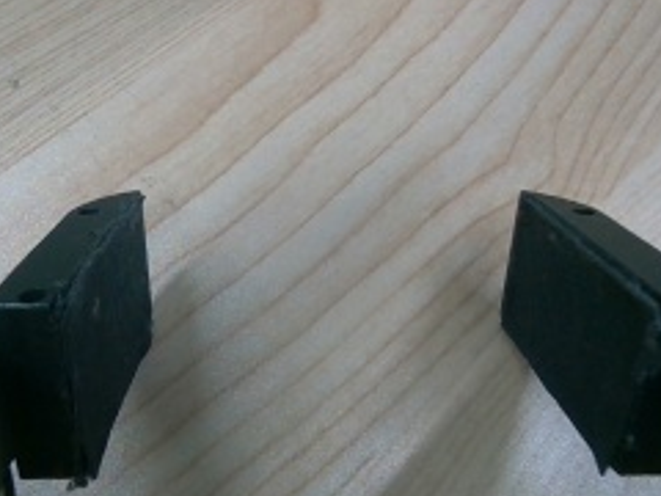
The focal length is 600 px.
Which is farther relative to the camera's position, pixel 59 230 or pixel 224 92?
pixel 224 92

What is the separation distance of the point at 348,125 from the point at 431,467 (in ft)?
0.23

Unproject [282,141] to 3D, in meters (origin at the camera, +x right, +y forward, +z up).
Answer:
(-0.010, 0.123, 0.022)

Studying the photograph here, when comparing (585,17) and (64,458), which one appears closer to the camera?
(64,458)

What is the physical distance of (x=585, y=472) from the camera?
0.323 ft

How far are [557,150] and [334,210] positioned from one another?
0.05 metres

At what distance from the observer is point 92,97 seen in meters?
0.12

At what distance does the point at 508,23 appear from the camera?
142 mm

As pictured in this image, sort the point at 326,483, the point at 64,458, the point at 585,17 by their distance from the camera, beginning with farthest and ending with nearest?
1. the point at 585,17
2. the point at 326,483
3. the point at 64,458

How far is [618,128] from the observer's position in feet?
0.43

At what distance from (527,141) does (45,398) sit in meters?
0.10

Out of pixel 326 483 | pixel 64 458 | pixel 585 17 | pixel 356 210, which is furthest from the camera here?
pixel 585 17

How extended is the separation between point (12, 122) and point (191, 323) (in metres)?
0.06

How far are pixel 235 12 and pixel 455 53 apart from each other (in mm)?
51

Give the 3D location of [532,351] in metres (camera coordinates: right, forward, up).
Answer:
(0.030, 0.092, -0.016)

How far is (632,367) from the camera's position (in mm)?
67

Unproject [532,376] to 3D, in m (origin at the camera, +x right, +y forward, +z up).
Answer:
(0.035, 0.105, -0.022)

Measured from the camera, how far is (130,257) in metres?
0.09

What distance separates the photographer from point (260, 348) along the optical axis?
0.10m

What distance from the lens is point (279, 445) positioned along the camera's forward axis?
97mm

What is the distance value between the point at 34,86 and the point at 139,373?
0.07 m

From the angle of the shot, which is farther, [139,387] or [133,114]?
[133,114]

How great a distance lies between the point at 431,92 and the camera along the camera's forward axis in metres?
0.13
